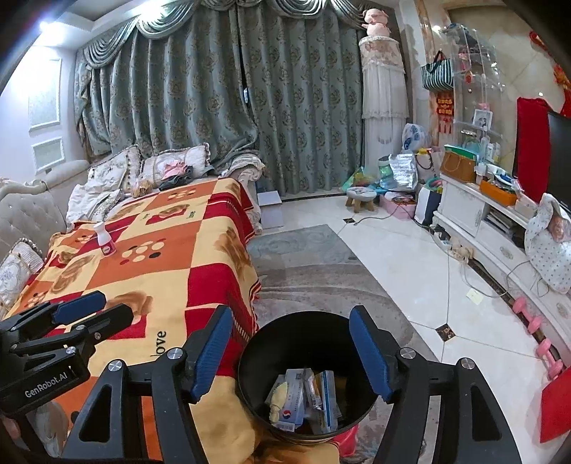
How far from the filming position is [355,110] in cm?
189.0

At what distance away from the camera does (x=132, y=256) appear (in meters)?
0.509

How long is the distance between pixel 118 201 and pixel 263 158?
1.405 m

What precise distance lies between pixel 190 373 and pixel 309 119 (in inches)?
89.77

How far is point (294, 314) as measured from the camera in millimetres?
344

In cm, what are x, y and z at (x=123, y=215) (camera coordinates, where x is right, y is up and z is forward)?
(-78.6, 18.4, 83.4)

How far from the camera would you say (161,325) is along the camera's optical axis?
1.035 feet

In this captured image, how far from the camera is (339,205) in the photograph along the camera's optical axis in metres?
1.962

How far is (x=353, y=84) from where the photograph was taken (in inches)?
67.91

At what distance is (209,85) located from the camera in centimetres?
145.9

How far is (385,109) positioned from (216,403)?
2364 millimetres

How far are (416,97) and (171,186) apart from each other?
2427mm

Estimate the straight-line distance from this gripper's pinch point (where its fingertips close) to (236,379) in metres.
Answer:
0.198

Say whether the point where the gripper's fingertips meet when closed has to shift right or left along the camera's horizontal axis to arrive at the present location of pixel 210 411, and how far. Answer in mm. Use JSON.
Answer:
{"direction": "left", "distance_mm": 92}

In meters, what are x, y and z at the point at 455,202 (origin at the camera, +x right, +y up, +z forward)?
(1.181, 0.355, 1.180)

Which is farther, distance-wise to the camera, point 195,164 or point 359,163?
point 359,163

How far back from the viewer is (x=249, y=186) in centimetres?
146.6

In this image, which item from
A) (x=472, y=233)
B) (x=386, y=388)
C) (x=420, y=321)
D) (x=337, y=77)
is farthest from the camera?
(x=337, y=77)

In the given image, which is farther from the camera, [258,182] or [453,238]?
[258,182]

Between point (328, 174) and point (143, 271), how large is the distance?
216.0cm

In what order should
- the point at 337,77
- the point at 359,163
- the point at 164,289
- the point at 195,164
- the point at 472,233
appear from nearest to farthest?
the point at 164,289 < the point at 472,233 < the point at 195,164 < the point at 337,77 < the point at 359,163

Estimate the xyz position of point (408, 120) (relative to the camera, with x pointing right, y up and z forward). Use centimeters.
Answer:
(127.7, 140.1, 175.2)

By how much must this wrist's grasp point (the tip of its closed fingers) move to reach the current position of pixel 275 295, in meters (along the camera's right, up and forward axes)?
(-0.057, -0.166, 0.927)

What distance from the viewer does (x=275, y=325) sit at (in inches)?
13.29

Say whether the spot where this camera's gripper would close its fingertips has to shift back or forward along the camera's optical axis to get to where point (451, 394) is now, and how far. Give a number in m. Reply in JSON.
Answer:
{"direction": "back", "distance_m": 0.074}

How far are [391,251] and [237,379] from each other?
1.287 metres
